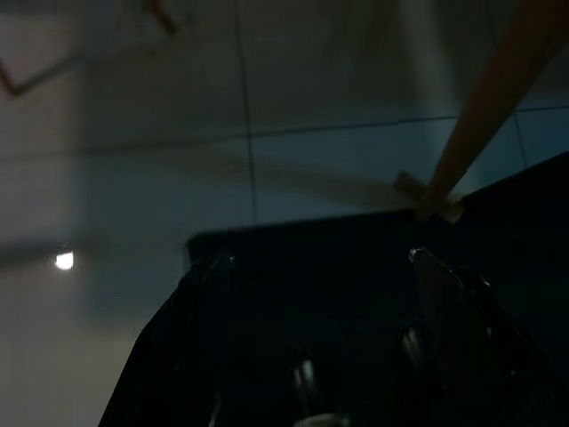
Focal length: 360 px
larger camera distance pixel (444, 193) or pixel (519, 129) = Pixel (519, 129).
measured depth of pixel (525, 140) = 808 millimeters.
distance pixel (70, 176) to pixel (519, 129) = 1024 millimeters.
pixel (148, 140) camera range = 828 millimeters.
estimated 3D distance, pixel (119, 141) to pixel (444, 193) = 701 millimeters.
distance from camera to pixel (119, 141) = 832 millimeters.
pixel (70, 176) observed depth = 818 millimeters.
